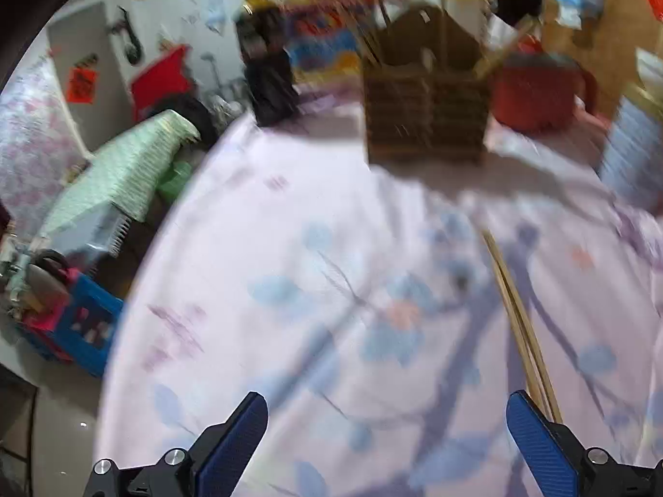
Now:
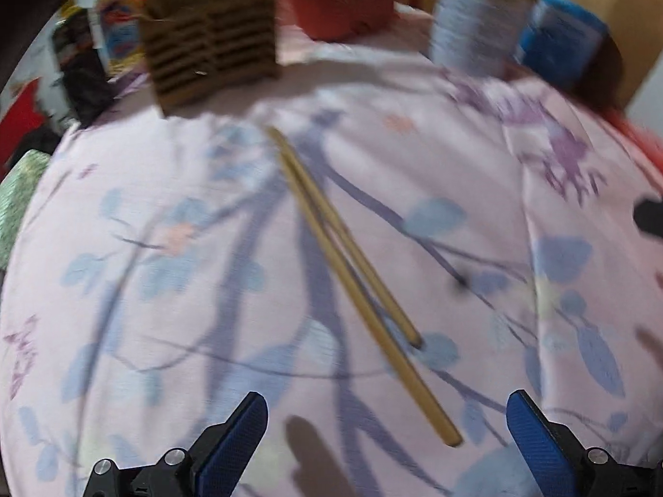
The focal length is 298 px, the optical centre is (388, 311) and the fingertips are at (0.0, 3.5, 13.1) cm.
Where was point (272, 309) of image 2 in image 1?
[480, 405]
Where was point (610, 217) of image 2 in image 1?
out of view
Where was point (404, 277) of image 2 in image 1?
[570, 404]
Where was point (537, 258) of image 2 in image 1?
[650, 404]
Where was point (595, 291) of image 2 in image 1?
out of view
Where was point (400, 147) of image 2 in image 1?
[580, 283]
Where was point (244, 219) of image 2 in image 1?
[466, 320]
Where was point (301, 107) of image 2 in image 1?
[505, 212]
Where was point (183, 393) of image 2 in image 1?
[390, 449]
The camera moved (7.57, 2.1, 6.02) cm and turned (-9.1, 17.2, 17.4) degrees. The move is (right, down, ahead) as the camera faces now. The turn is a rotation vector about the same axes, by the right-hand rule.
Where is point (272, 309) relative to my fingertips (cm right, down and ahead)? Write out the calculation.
Same point in image 1: (480, 405)
Lens distortion: too large to triangulate
Depth ≈ 14.6 cm
Right of the camera ≈ -6.0 cm
Down from the camera ≈ -0.1 cm
Offset = (right, down, depth) - fingertips = (-6.0, -0.1, 14.6) - (0.0, 3.5, 13.1) = (-6.0, -3.6, 1.5) cm
Would closing now pinch that exact spot? no
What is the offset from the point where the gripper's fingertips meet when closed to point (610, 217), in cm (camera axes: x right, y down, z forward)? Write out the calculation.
Same point in image 1: out of view, so can't triangulate
Depth ≈ 20.8 cm
Right of the camera ≈ 20.5 cm
Down from the camera ≈ -8.6 cm
Offset = (right, down, depth) - fingertips = (20.5, -8.6, 20.8) - (0.0, 3.5, 13.1) = (20.5, -12.1, 7.7) cm
Would closing now pinch that exact spot? no
